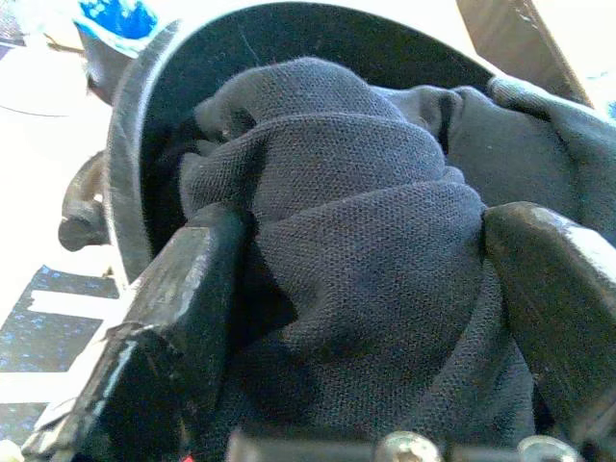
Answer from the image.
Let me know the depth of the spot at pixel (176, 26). 17.5 centimetres
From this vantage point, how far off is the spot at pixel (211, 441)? 7.4 centimetres
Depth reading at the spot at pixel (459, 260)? 9.0 centimetres
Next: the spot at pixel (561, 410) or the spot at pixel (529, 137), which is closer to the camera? the spot at pixel (561, 410)
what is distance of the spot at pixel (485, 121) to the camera 15.4 centimetres
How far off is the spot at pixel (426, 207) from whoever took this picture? 8.8 centimetres
